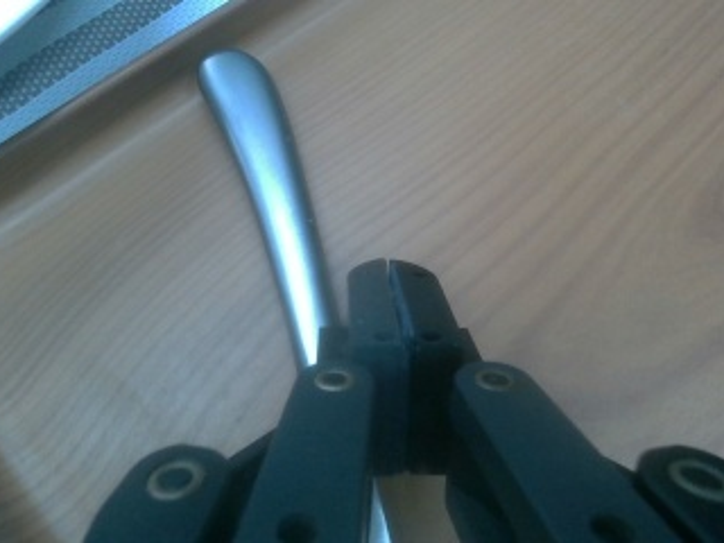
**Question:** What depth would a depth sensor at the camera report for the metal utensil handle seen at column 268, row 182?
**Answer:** roughly 118mm

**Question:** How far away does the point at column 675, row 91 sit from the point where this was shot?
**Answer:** roughly 142mm

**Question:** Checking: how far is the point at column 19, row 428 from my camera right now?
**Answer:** roughly 102mm

